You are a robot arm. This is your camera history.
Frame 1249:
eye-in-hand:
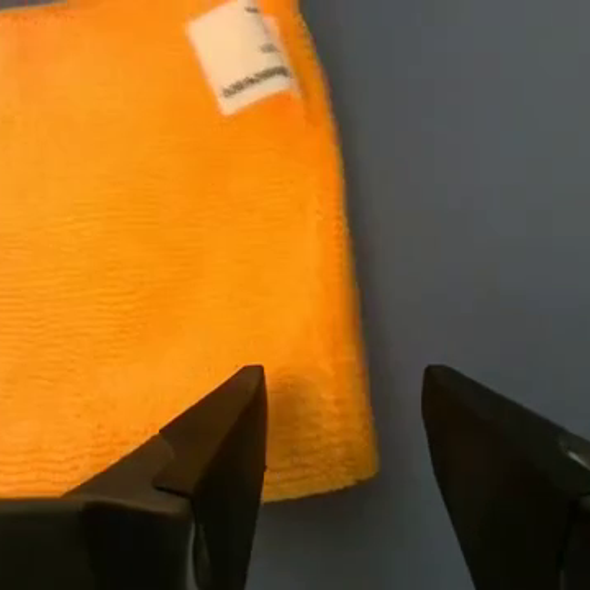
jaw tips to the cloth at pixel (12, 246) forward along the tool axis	0.045 m
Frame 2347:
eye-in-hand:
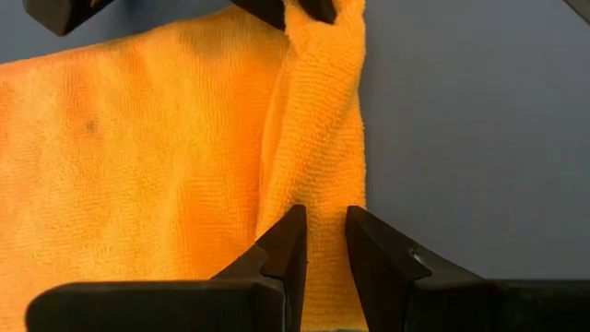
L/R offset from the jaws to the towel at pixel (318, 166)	Left: 0.002 m
